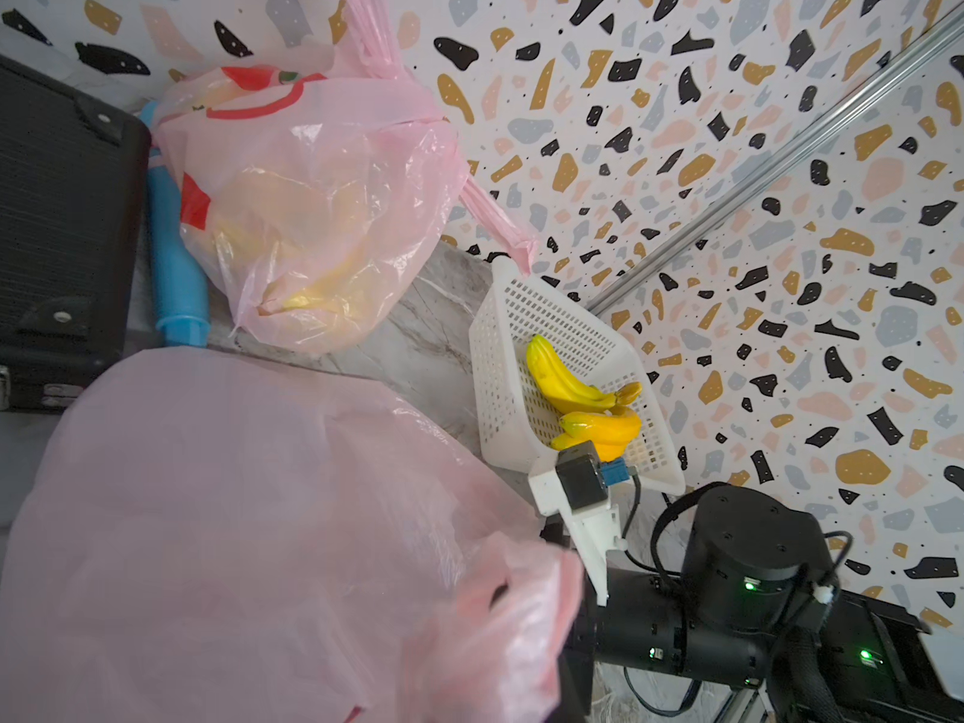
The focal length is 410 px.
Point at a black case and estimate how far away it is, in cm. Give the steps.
Position in the image: (49, 152)
Opposite edges: (50, 79), (50, 410)
Span in the image = 410 - 79 = 331 px
Actual span ~ 20.4 cm
Depth = focal length * actual span / span in the image = 410 * 20.4 / 331 = 25.3 cm
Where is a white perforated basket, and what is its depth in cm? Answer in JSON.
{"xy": [526, 307], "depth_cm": 57.7}
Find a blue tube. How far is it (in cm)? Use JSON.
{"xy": [177, 275], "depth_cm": 28.9}
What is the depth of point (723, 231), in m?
0.80
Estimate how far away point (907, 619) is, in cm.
26.0
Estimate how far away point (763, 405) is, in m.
0.74
